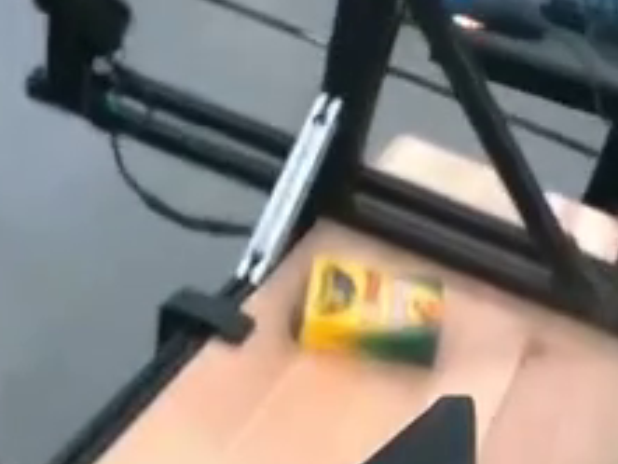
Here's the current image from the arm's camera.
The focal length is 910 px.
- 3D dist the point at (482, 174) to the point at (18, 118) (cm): 180.2
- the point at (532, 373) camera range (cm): 65.0
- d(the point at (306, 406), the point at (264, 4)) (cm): 271.8
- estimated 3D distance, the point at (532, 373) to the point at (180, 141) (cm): 36.6
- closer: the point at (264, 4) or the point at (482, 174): point at (482, 174)
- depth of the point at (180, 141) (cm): 81.7
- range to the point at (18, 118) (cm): 241.9
